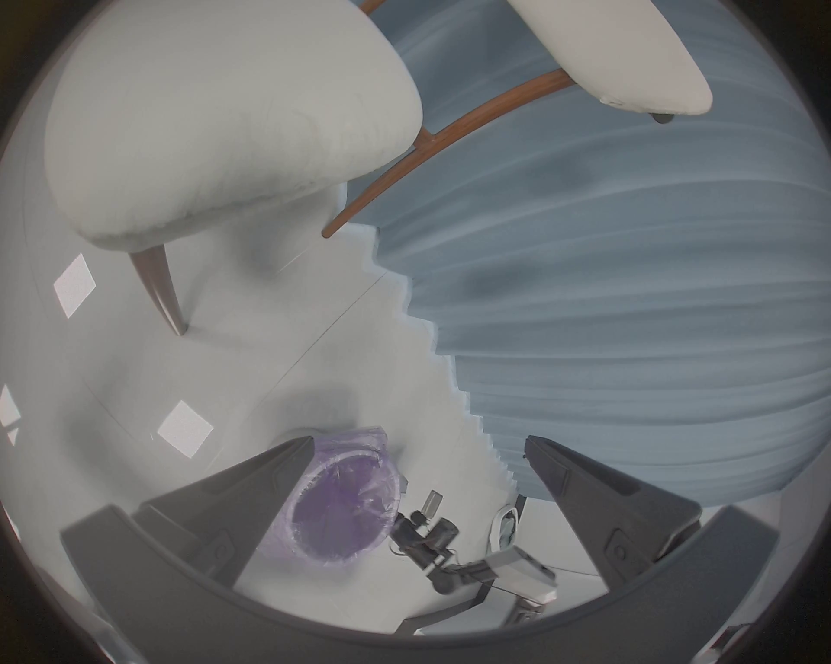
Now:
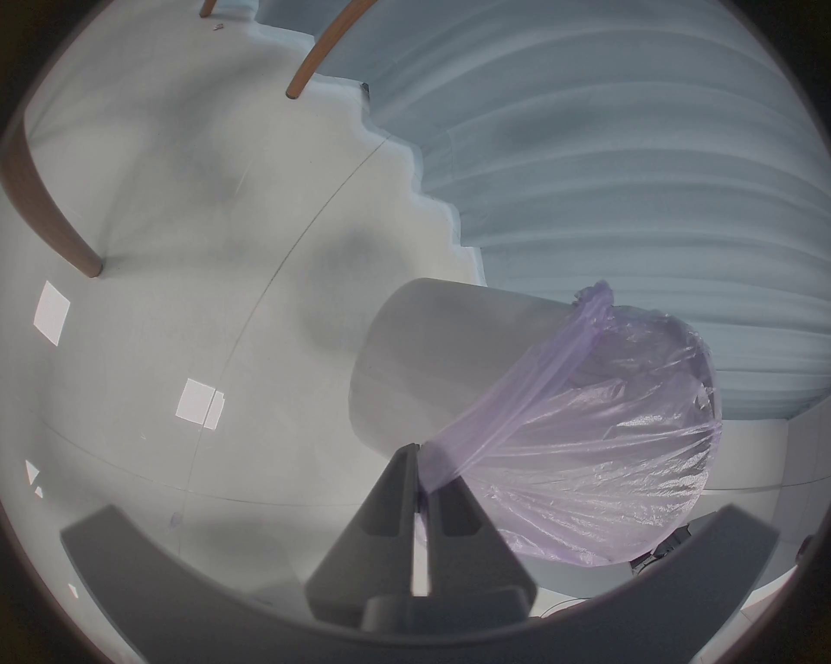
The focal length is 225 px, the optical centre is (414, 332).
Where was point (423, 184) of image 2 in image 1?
[409, 308]
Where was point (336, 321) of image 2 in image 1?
[328, 400]
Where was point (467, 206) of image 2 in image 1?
[444, 324]
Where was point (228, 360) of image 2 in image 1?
[253, 409]
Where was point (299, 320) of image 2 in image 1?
[304, 395]
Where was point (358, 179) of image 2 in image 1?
[362, 302]
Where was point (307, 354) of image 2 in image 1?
[304, 418]
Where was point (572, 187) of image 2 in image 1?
[522, 319]
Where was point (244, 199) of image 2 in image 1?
[285, 311]
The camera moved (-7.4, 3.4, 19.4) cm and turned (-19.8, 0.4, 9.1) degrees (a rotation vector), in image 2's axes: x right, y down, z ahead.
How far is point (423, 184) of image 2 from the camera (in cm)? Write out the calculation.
Match in image 1: (409, 308)
Lens distortion: too large to triangulate
Estimated depth ~ 48.3 cm
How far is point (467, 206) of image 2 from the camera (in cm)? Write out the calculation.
Match in image 1: (444, 324)
Lens distortion: too large to triangulate
Estimated depth ~ 59.0 cm
